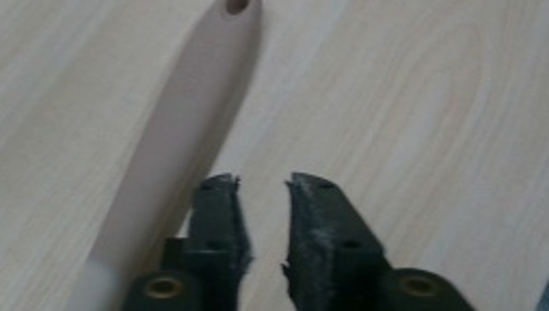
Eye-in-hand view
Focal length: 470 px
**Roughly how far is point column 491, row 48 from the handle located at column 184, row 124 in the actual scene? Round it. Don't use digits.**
Five inches.

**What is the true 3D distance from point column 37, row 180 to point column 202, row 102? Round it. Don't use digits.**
Three inches.

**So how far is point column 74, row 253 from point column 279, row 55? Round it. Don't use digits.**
Four inches.

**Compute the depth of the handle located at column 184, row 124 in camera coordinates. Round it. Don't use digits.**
Seven inches.

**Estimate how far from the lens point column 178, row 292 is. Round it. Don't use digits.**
Three inches.

